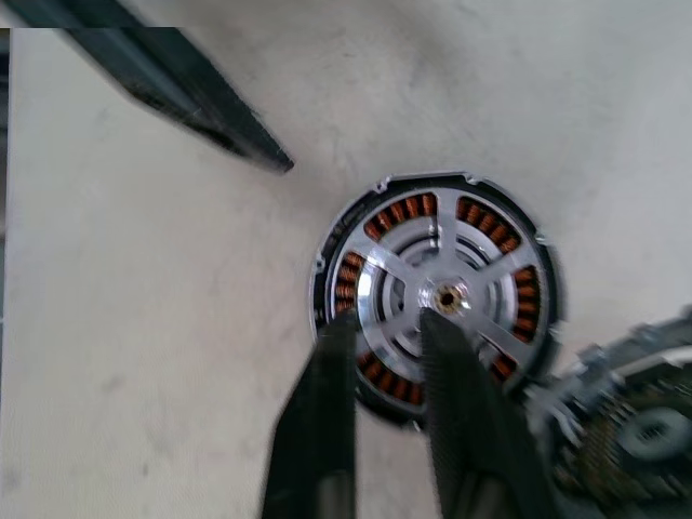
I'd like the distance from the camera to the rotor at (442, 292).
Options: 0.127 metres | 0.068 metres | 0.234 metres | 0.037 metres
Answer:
0.127 metres
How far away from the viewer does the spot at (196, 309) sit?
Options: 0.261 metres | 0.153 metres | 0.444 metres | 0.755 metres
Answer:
0.153 metres
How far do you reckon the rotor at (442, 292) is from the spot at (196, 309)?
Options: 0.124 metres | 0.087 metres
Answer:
0.087 metres
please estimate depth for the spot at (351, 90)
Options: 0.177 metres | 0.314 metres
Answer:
0.177 metres
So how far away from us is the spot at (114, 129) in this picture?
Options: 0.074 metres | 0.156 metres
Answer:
0.156 metres
